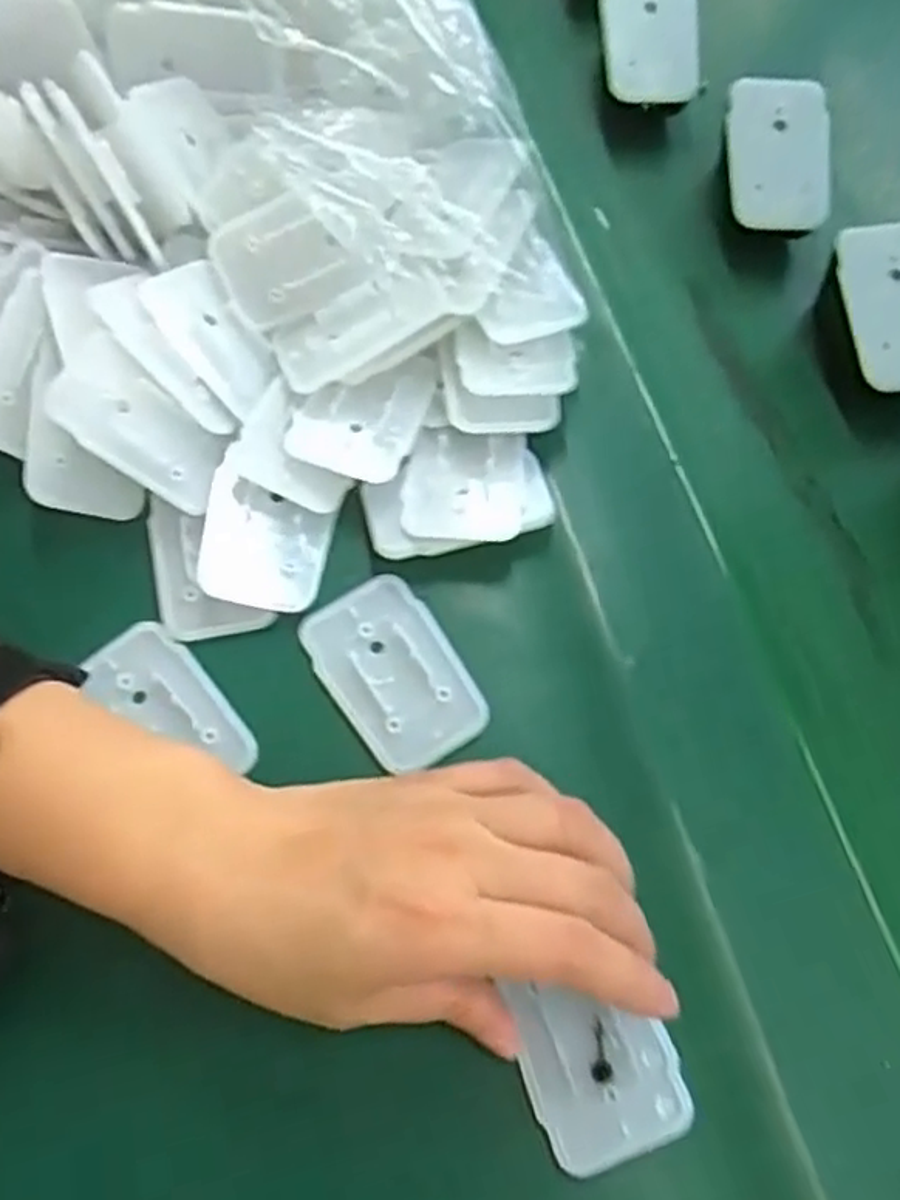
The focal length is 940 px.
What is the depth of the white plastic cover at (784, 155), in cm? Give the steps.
Endpoints: (777, 78), (777, 232)
Real span ≈ 6.6 cm
Span in pixels = 232 − 78 = 154 px
Distance from the camera = focal length × real span / span in pixels = 940 × 6.6 / 154 = 40.3 cm
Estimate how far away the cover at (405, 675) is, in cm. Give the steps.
Endpoints: (341, 597), (446, 758)
Real span ≈ 6.9 cm
Span in pixels = √((446 − 341)² + (758 − 597)²) = 192 px
Distance from the camera = focal length × real span / span in pixels = 940 × 6.9 / 192 = 33.8 cm
